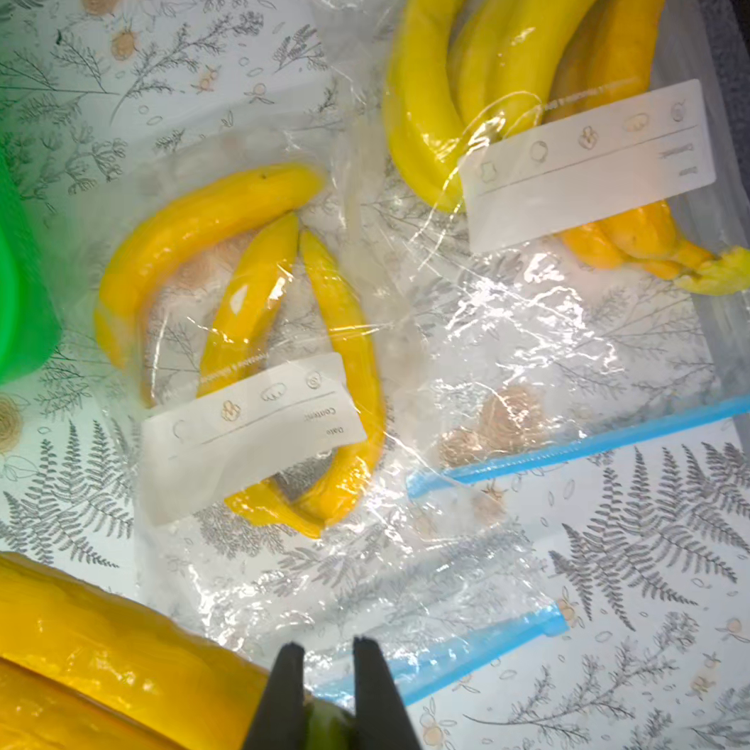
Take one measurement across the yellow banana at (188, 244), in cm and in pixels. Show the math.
Real span: about 15.6 cm
Opposite edges: (96, 328), (277, 164)
Apparent span = sqrt((277 - 96)^2 + (328 - 164)^2) = 244 px
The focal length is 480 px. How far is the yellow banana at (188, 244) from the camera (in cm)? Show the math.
Distance = focal length * real span / apparent span = 480 * 15.6 / 244 = 30.7 cm
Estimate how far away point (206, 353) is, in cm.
30.9
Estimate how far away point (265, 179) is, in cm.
30.6
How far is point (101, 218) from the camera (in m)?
0.35
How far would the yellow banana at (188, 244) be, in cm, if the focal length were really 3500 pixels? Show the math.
Distance = focal length * real span / apparent span = 3500 * 15.6 / 244 = 223.8 cm
